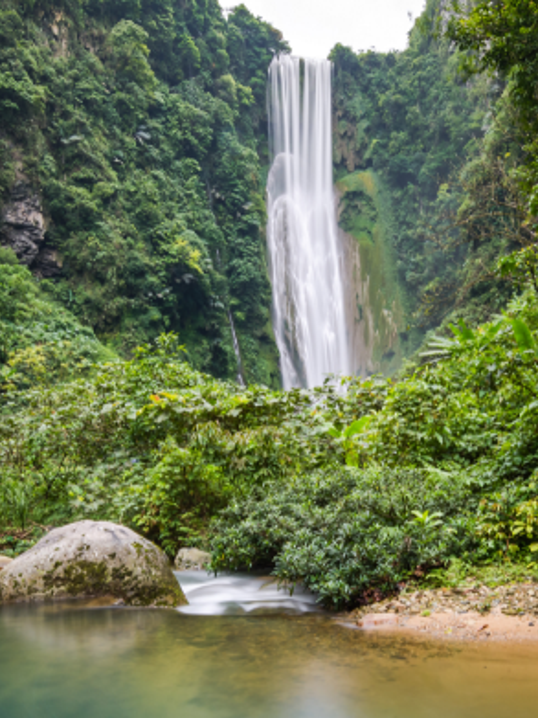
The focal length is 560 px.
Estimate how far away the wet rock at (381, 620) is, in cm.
421.5
